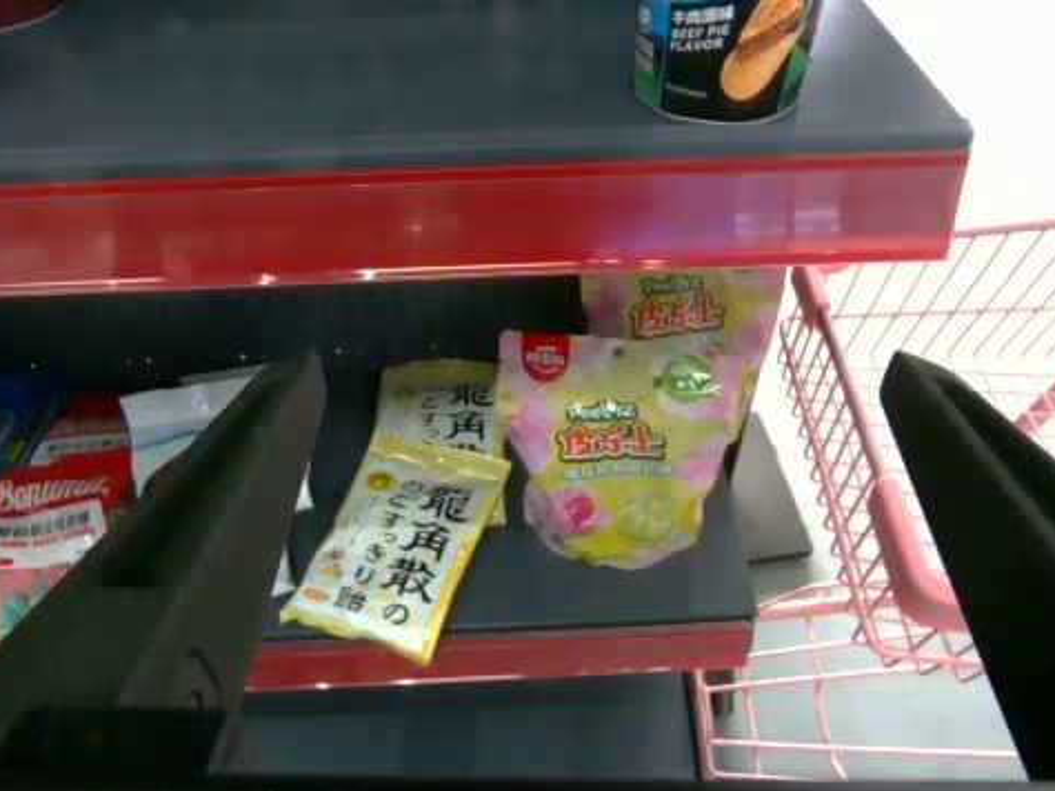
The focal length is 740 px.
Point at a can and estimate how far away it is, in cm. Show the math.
Location: (720, 47)
Opposite edges: (636, 61), (809, 61)
Apparent size = 809 - 636 = 173 px
Actual size ≈ 6.2 cm
Distance from the camera = focal length * actual size / apparent size = 740 * 6.2 / 173 = 26.5 cm
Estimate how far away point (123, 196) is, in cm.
26.5
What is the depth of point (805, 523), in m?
1.18
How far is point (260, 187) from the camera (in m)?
0.27
